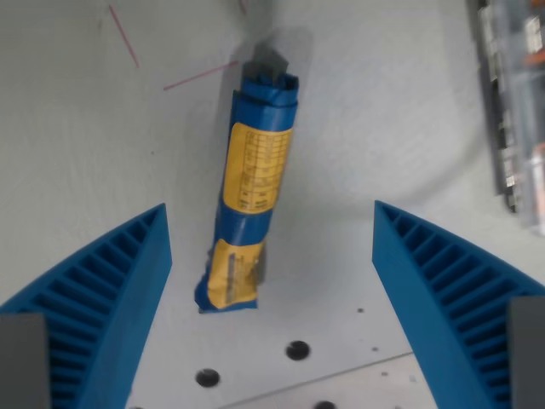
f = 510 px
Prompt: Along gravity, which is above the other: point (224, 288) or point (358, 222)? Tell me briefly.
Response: The one that's higher is point (224, 288).

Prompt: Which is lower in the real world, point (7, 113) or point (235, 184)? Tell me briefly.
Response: Of point (7, 113) and point (235, 184), point (7, 113) is lower.

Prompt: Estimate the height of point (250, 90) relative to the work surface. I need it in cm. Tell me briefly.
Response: Relative to the work surface, the height of point (250, 90) is 2.7 centimetres.

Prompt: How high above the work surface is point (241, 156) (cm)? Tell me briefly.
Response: Relative to the work surface, the height of point (241, 156) is 3.3 centimetres.

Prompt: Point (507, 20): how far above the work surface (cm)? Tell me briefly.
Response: Relative to the work surface, the height of point (507, 20) is 1.5 centimetres.

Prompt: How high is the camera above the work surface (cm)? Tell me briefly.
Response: The camera is 29.1 centimetres above the work surface.

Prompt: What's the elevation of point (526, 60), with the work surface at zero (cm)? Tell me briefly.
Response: Relative to the work surface, the height of point (526, 60) is 1.6 centimetres.

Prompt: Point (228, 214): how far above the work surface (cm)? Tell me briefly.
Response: Relative to the work surface, the height of point (228, 214) is 3.3 centimetres.

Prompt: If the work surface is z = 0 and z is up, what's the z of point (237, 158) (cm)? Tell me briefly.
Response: Measured up from the work surface, point (237, 158) is at 3.2 centimetres.

